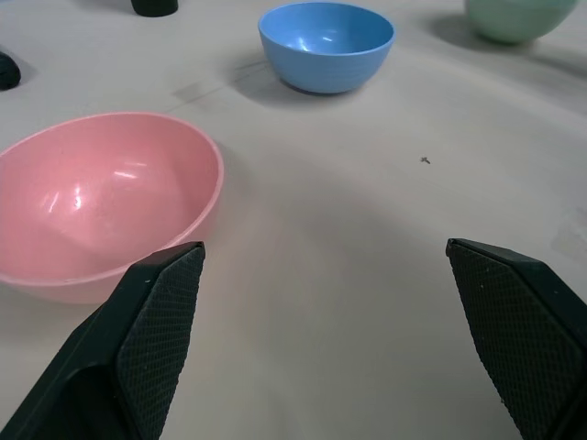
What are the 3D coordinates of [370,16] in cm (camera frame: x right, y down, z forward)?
(7.8, -20.8, 36.4)

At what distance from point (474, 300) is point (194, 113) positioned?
0.314 m

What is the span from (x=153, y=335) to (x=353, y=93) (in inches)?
13.52

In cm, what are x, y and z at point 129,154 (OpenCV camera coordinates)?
(-11.7, -4.8, 25.8)

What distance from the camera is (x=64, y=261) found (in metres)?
0.217

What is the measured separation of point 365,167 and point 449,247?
19.6cm

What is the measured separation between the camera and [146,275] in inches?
2.87

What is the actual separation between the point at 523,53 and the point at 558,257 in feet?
1.023

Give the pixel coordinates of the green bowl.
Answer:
(512, 19)

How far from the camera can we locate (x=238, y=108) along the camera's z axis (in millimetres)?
347

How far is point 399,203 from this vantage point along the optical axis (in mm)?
271

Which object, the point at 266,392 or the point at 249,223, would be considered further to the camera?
the point at 249,223

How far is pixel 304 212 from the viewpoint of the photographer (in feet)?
0.857

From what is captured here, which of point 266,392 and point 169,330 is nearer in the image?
point 169,330

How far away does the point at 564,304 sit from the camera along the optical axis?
0.212 feet

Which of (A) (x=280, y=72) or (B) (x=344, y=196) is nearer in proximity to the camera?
(B) (x=344, y=196)

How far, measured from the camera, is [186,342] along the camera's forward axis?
0.084 m

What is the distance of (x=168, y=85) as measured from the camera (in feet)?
1.225
